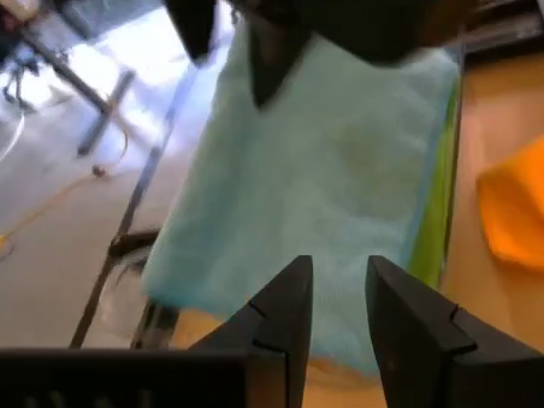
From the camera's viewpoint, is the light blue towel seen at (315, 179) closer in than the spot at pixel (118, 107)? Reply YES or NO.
YES
